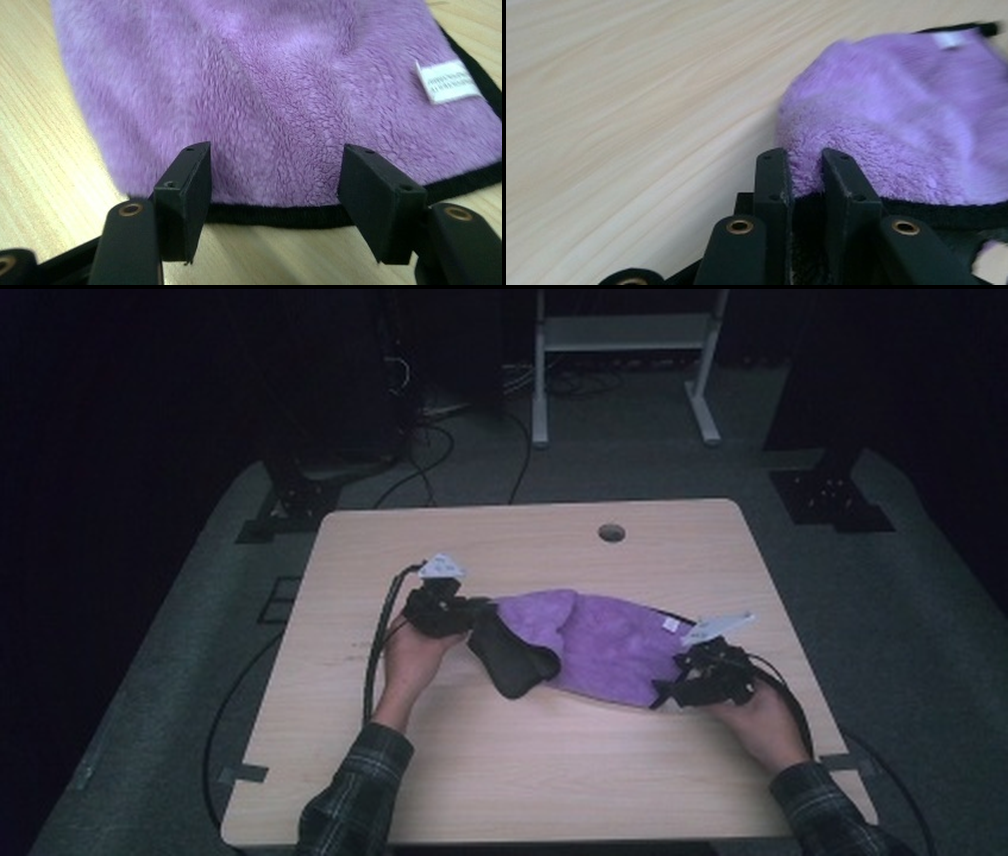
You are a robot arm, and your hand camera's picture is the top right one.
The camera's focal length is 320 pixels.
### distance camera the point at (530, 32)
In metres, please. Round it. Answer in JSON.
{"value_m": 0.27}

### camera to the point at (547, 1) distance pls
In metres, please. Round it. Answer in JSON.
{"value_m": 0.30}

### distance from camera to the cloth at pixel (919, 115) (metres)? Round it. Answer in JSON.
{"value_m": 0.21}

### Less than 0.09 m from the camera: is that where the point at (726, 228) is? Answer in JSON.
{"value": true}

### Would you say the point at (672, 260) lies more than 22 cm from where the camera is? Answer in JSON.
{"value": false}

